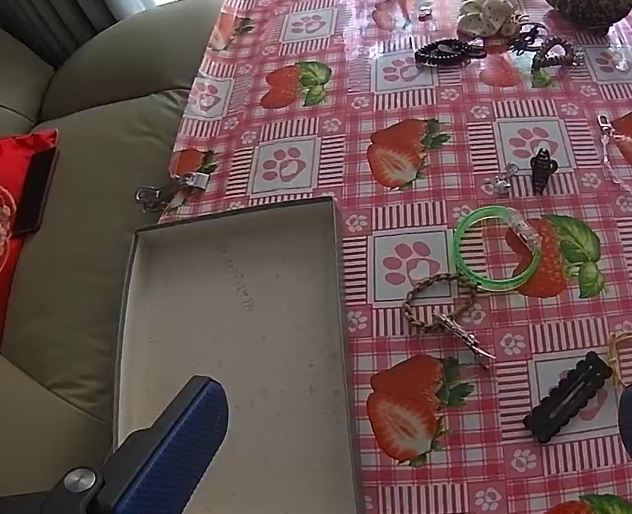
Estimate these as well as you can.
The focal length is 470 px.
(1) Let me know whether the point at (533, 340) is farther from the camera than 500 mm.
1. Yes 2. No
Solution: 2
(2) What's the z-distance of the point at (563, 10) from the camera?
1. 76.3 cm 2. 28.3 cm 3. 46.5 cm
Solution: 3
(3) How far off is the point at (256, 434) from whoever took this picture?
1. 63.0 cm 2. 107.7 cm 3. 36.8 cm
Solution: 3
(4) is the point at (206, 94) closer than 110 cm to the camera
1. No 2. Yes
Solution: 2
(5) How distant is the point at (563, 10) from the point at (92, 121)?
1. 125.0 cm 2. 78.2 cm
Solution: 2
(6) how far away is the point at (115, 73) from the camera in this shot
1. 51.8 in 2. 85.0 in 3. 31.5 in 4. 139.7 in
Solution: 3
